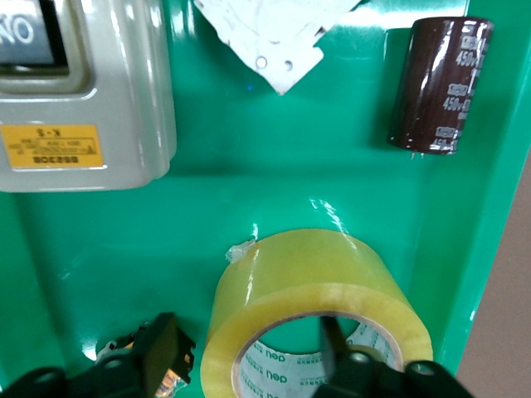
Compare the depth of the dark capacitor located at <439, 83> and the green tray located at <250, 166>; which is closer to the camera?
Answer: Looks like the dark capacitor.
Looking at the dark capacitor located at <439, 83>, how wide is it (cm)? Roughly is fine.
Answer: Around 3cm, I'd say.
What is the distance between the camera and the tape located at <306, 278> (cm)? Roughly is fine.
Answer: That's 14cm.
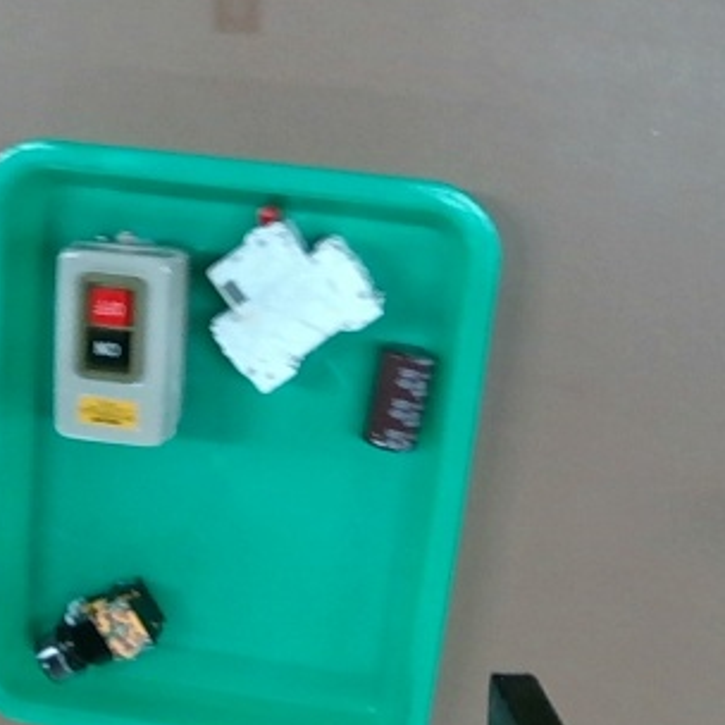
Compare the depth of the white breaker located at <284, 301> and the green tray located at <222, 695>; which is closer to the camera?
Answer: Looks like the white breaker.
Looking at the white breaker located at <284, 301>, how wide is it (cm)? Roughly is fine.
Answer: Around 8cm, I'd say.
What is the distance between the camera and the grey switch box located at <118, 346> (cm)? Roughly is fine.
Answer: That's 45cm.
